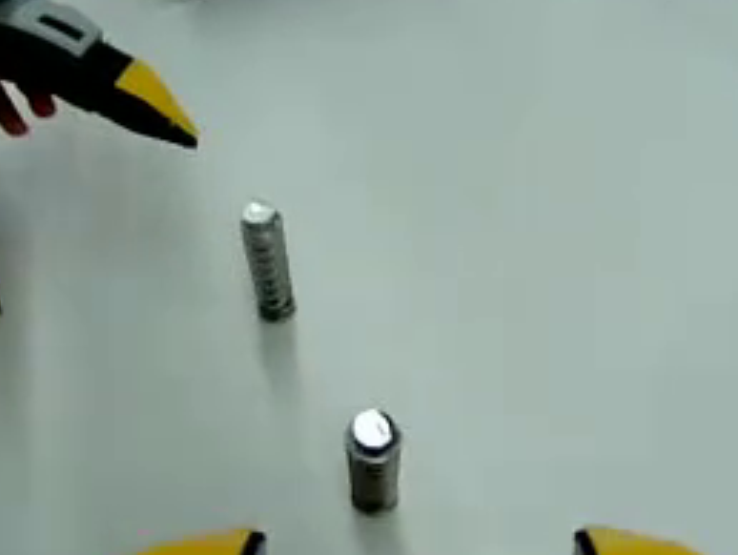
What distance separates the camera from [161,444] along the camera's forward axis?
0.710 ft

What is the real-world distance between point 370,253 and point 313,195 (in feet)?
0.16

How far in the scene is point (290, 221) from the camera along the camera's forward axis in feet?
0.95

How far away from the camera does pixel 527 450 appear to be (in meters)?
0.21

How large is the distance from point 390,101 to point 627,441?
0.782 feet

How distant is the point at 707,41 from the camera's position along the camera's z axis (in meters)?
0.43

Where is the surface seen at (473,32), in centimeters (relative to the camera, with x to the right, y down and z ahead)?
(7.5, -18.1, 41.5)

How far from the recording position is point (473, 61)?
38.7 centimetres

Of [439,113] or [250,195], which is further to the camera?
[439,113]

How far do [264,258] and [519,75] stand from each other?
0.24 m

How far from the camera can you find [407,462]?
21.4cm

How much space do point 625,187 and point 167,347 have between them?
24.7 centimetres

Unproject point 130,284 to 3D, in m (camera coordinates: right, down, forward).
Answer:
(-0.111, 0.004, 0.265)

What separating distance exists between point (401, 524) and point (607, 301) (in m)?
0.14

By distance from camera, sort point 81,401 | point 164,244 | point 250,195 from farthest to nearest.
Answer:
point 250,195
point 164,244
point 81,401

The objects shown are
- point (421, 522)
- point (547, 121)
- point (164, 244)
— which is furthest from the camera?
point (547, 121)

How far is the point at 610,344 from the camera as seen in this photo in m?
0.24

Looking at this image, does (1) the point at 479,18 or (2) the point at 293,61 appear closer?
(2) the point at 293,61

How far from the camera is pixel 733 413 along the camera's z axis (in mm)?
220

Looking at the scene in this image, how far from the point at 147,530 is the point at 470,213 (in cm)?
20.5

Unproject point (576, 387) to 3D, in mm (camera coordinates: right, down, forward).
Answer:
(83, 45, 231)

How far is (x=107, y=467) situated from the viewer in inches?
8.22

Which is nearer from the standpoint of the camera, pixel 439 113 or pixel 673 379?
pixel 673 379
